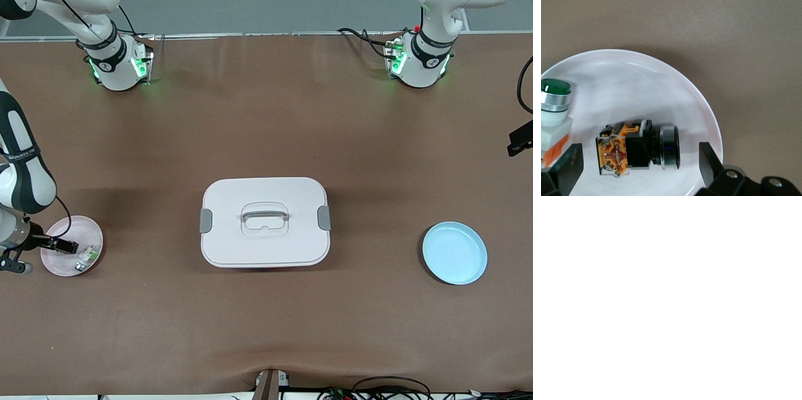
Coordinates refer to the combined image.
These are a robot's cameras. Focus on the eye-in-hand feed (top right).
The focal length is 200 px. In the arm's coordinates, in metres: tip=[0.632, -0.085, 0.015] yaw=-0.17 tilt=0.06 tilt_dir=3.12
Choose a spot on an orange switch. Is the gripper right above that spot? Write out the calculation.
Orange switch: at (637, 149)
Where the gripper would land: (640, 146)
Offset right in the picture ≈ -0.002 m
Offset up in the picture ≈ 0.001 m
Picture right, in the arm's axes = (cos(yaw), sin(yaw)) = (cos(-0.17), sin(-0.17)) = (0.986, -0.169)
Picture up, in the arm's axes = (-sin(yaw), cos(yaw)) = (0.169, 0.986)
Move = offset right · picture right + offset up · picture up = -0.002 · (0.986, -0.169) + 0.001 · (0.169, 0.986) = (-0.002, 0.001) m
New position = tip + move = (0.632, -0.085) + (-0.002, 0.001) = (0.630, -0.084) m
Length of the move = √((-0.002)² + 0.001²) = 0.002 m
Lined up (within 0.02 m)? 0.002 < 0.02, so yes
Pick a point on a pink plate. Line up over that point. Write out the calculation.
Pink plate: at (642, 84)
Where the gripper would land: (640, 146)
Offset right in the picture ≈ 0.001 m
Offset up in the picture ≈ 0.050 m
Picture right, in the arm's axes = (cos(yaw), sin(yaw)) = (cos(-0.17), sin(-0.17)) = (0.986, -0.169)
Picture up, in the arm's axes = (-sin(yaw), cos(yaw)) = (0.169, 0.986)
Move = offset right · picture right + offset up · picture up = 0.001 · (0.986, -0.169) + 0.050 · (0.169, 0.986) = (0.009, 0.049) m
New position = tip + move = (0.632, -0.085) + (0.009, 0.049) = (0.641, -0.036) m
Length of the move = √(0.009² + 0.049²) = 0.050 m
Lined up before moving (within 0.02 m)? 0.050 ≥ 0.02, so no
